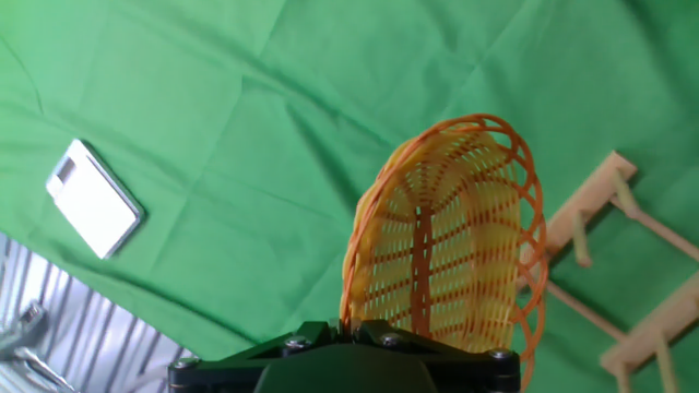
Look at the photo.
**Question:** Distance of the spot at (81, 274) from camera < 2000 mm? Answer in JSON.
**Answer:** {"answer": true}

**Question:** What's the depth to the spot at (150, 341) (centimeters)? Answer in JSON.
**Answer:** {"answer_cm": 68.4}

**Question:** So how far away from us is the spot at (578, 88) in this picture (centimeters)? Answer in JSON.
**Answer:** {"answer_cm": 39.1}

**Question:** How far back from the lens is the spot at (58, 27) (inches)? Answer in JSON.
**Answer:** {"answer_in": 22.6}

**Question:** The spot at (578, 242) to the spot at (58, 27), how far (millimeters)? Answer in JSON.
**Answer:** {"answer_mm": 594}

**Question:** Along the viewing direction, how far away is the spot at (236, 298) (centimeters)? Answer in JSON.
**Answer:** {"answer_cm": 59.6}

